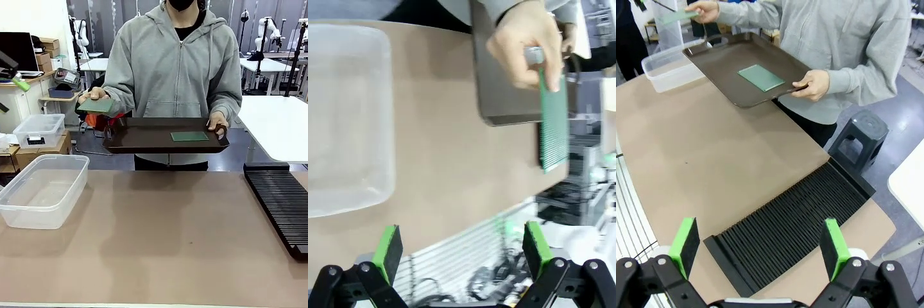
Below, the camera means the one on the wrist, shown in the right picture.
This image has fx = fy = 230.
depth reading for the point at (x=752, y=16) (cm): 74.9
depth reading for the point at (x=823, y=39) (cm): 64.8
depth reading for the black rack at (x=797, y=221) (cm): 60.2
depth reading for the point at (x=891, y=61) (cm): 56.6
depth reading for the point at (x=847, y=149) (cm): 182.8
depth reading for the point at (x=914, y=257) (cm): 133.7
the point at (x=708, y=191) z-depth (cm): 65.2
the point at (x=752, y=16) to the black rack at (x=797, y=221) dist (cm): 71.7
